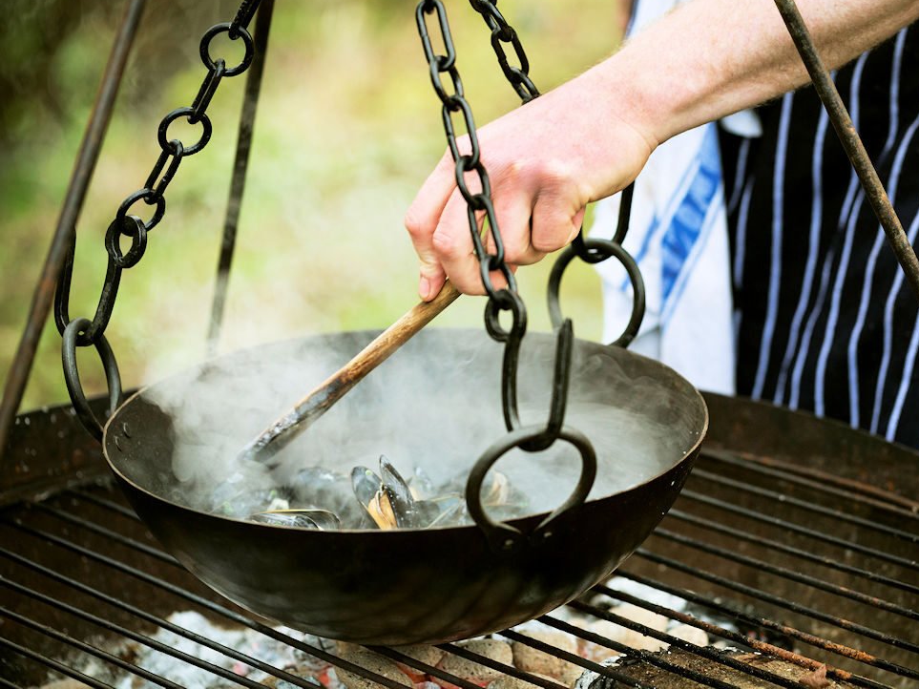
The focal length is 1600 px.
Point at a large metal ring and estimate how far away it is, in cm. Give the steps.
Location: (543, 530)
Edge pixels: (479, 527), (588, 440)
Span in pixels = √((588 − 479)² + (527 − 440)²) = 139 px
True span ≈ 6.0 cm
Depth = focal length × true span / span in pixels = 1600 × 6.0 / 139 = 69.1 cm
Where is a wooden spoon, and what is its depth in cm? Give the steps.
Location: (345, 377)
Edge pixels: (240, 457), (453, 287)
Span in pixels = √((453 − 240)² + (457 − 287)²) = 273 px
True span ≈ 14.2 cm
Depth = focal length × true span / span in pixels = 1600 × 14.2 / 273 = 83.2 cm
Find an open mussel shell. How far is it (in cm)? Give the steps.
Location: (299, 518)
Edge pixels: (246, 517), (340, 521)
Span in pixels = √((340 − 246)² + (521 − 517)²) = 94 px
True span ≈ 4.8 cm
Depth = focal length × true span / span in pixels = 1600 × 4.8 / 94 = 81.7 cm
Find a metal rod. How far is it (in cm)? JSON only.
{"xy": [241, 159], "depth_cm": 102.6}
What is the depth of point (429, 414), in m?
0.974
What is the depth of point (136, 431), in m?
0.837
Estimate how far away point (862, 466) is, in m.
1.052
